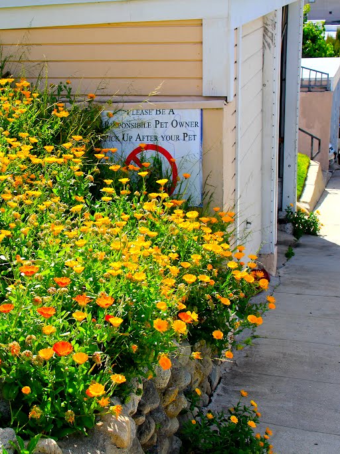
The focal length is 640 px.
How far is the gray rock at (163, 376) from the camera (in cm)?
366.2
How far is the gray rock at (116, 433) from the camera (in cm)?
301.8
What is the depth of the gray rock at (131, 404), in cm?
330.1
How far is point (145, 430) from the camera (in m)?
3.582
